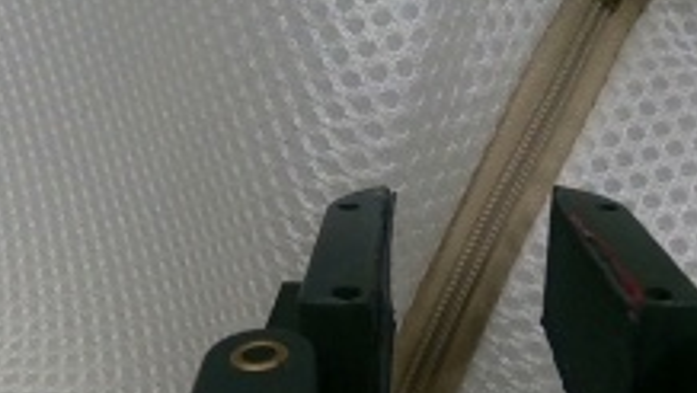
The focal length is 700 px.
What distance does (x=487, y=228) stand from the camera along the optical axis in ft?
0.456

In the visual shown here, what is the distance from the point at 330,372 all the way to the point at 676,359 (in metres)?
0.037

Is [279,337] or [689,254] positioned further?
[689,254]

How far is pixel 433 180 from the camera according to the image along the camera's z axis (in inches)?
5.81

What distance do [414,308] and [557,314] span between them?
47 millimetres

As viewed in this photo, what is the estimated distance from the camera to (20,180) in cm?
18.5

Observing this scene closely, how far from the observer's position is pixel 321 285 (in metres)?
0.080

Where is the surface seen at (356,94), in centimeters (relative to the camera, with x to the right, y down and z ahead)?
(0.2, -2.2, 15.2)

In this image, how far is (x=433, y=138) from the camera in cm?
15.0

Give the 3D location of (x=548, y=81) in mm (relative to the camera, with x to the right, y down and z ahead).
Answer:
(43, -25, 147)

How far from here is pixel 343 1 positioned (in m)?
0.153

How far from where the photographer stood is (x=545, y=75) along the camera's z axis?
14.7 centimetres

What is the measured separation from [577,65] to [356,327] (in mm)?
96

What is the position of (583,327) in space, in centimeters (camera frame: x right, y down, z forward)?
(3.0, 1.7, 8.6)

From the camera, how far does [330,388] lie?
7.6cm

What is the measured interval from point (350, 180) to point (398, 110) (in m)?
0.019

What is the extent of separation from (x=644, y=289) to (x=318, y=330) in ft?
0.119

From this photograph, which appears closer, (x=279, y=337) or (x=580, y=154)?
(x=279, y=337)

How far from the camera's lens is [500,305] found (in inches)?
5.35

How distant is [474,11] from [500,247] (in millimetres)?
52
